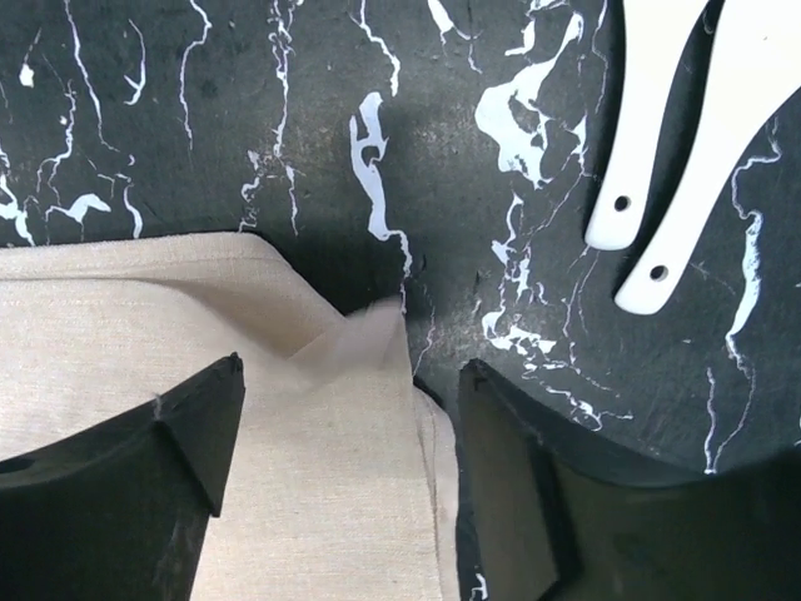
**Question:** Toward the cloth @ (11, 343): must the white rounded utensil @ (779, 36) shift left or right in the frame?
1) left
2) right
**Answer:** 1)

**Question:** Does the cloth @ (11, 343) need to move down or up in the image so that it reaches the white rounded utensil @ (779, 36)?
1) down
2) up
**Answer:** 2)

